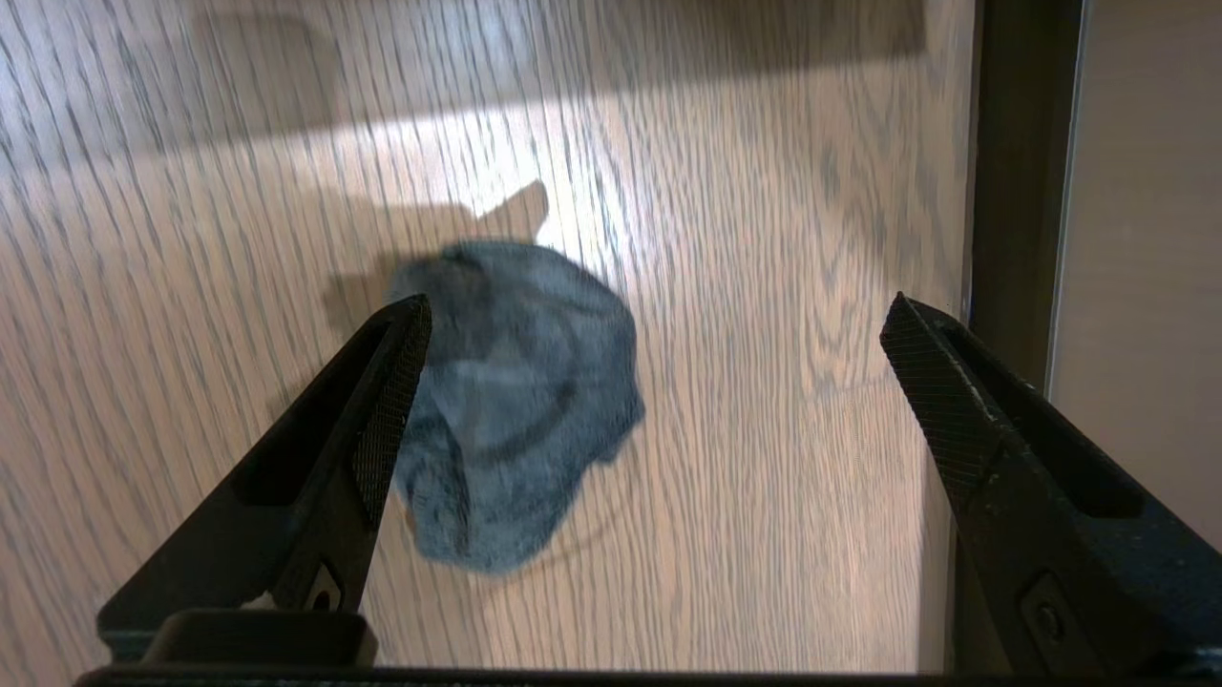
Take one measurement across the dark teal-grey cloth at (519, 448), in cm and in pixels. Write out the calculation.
True size ≈ 14.7 cm
Edge pixels: (513, 243), (523, 563)
Size in pixels = sqrt((523 - 513)^2 + (563 - 243)^2) = 320 px
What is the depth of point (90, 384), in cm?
25.7
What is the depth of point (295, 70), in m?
0.255
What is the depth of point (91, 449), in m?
0.263
